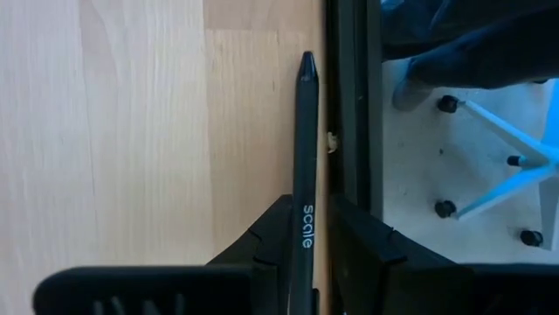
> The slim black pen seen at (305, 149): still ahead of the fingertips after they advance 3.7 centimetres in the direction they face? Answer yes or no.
No.
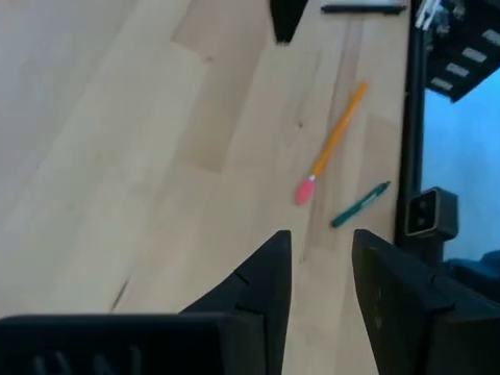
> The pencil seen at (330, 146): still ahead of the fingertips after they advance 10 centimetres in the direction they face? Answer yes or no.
Yes.
